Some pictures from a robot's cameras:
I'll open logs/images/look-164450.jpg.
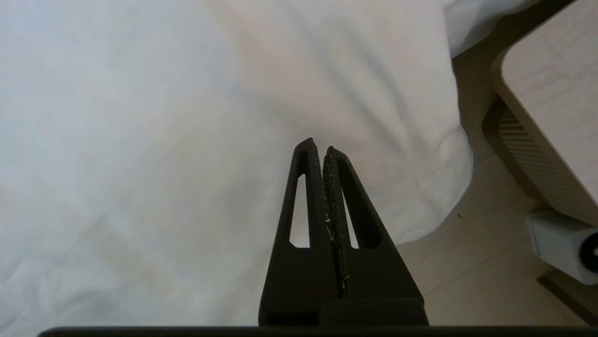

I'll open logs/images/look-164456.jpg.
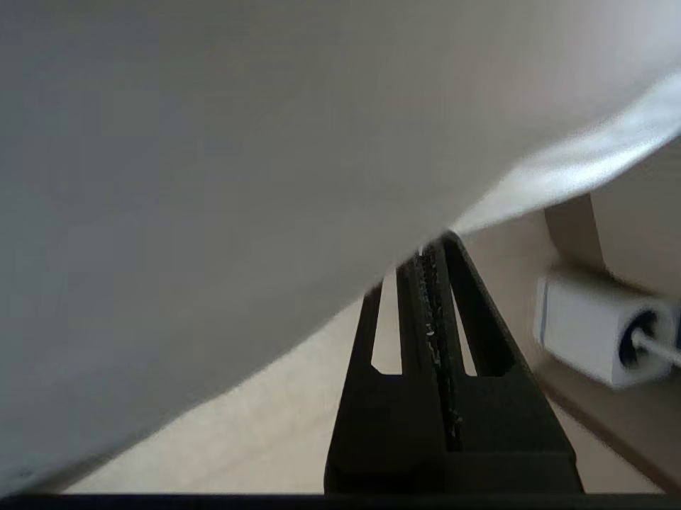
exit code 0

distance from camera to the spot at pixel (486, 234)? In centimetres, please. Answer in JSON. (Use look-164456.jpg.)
{"estimate_cm": 58.0}

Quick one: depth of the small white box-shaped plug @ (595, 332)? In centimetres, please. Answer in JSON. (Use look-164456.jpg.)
{"estimate_cm": 52.3}

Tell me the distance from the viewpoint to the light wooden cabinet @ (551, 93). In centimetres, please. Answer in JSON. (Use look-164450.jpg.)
{"estimate_cm": 20.2}

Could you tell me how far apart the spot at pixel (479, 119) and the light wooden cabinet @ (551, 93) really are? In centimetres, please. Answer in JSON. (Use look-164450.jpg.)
{"estimate_cm": 53.6}

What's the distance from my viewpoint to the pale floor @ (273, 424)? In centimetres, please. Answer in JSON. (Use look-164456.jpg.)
{"estimate_cm": 57.3}

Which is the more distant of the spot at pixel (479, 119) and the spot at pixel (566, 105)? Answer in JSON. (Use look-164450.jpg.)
{"estimate": "spot at pixel (479, 119)"}

